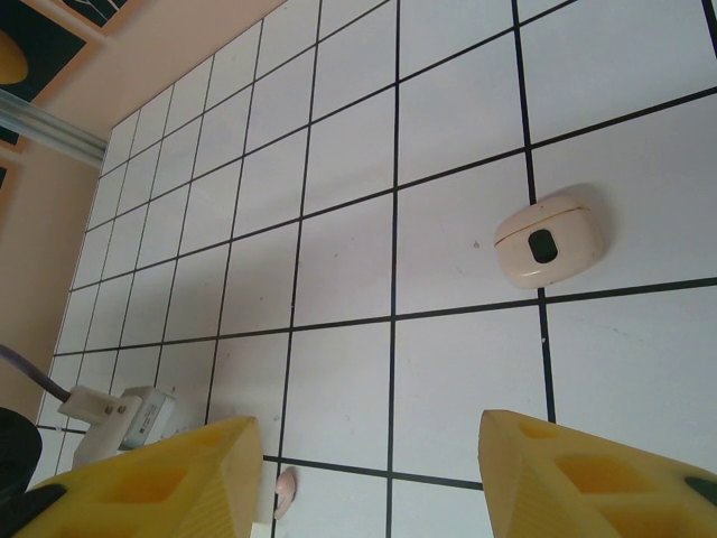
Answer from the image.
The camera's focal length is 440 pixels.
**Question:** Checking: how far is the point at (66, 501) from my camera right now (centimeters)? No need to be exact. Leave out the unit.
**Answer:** 6

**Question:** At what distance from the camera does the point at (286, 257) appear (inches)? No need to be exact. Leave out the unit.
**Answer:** 16

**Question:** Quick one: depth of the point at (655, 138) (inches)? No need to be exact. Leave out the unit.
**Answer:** 9

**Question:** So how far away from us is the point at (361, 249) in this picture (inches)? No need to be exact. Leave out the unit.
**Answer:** 13

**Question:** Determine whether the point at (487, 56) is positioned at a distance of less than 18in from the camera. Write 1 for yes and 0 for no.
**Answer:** 1

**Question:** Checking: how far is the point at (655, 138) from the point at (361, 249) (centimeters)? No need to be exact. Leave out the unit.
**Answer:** 20

